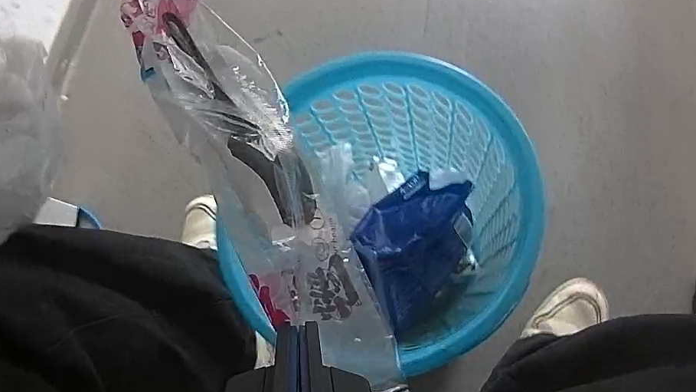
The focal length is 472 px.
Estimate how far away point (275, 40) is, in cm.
72.4
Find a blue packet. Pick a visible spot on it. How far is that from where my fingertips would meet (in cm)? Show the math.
Where the fingertips would meet: at (297, 354), depth ≈ 12.9 cm
Blue packet: at (409, 227), depth ≈ 42.8 cm
Ahead = object depth − fingertip depth = 42.8 − 12.9 = 29.9 cm
Right of the fingertips ≈ 10.7 cm
Down from the fingertips ≈ -3.3 cm
Distance = √(ahead² + right² + down²) = √(29.9² + 10.7² + (-3.3)²) = 31.9 cm
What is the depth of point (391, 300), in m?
0.40
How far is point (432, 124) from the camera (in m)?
0.44
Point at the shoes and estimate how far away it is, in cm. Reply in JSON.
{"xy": [564, 304], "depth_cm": 46.0}
